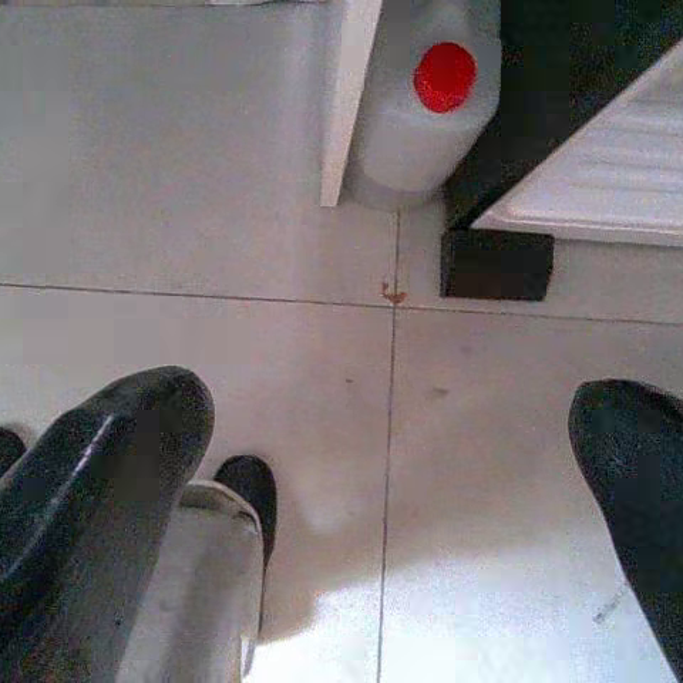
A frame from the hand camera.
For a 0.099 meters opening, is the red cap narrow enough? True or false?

true

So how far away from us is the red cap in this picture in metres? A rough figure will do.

0.41 meters

